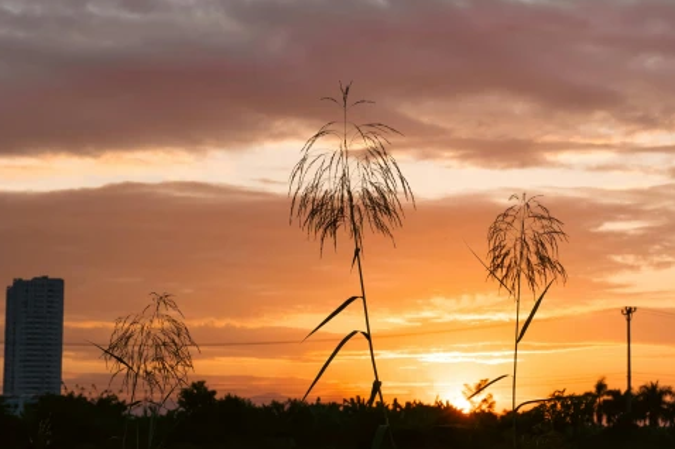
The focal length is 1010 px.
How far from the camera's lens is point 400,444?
99.8ft

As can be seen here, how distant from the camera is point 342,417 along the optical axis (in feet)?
108

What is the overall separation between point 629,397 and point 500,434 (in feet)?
152

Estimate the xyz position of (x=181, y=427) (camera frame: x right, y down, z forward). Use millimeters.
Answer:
(-4656, 6074, 31197)

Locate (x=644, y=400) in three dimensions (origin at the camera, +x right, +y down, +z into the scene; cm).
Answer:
(2406, 1379, 7862)

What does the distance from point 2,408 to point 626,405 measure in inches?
2126

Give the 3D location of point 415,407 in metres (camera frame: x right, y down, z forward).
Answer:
(2.69, 6.23, 34.78)

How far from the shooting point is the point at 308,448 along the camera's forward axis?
3000cm

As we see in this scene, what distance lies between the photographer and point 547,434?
6423 millimetres

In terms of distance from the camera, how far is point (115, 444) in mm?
28357

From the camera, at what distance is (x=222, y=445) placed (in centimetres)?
2893

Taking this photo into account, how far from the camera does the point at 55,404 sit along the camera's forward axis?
2991 centimetres

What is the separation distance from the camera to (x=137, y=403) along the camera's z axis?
26.5ft

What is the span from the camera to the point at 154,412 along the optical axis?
6.70 meters

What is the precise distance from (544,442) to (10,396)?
27.6 meters
